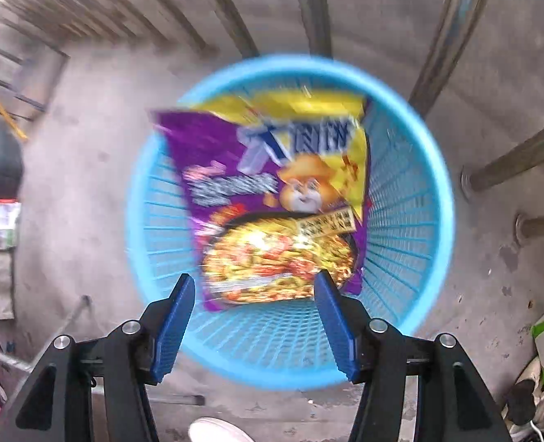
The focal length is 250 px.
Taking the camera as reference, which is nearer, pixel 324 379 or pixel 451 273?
pixel 324 379

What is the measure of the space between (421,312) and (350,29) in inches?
14.90

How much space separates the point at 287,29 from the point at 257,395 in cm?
68.0

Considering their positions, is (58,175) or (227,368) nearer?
(227,368)

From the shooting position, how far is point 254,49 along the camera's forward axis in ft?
1.209

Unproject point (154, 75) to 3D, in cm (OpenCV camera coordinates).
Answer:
(-30.0, -37.9, 52.1)

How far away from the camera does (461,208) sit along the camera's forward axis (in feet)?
1.097

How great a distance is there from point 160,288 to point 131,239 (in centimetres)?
5.2

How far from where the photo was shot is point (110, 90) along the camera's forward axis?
22.19 inches

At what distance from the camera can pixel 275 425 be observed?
368mm

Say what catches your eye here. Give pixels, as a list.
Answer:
- light blue mesh wastebasket [411,232]

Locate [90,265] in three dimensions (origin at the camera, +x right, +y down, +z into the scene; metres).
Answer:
(-0.454, 0.116, 0.507)

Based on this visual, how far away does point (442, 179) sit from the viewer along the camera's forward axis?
15.3cm

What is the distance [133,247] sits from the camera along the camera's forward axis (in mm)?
200

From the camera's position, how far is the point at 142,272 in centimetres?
20.1

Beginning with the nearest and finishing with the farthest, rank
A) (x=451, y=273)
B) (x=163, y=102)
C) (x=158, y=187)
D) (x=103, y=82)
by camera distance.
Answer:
(x=158, y=187)
(x=451, y=273)
(x=163, y=102)
(x=103, y=82)

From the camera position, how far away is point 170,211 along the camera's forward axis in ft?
0.770

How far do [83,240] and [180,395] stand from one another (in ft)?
1.483
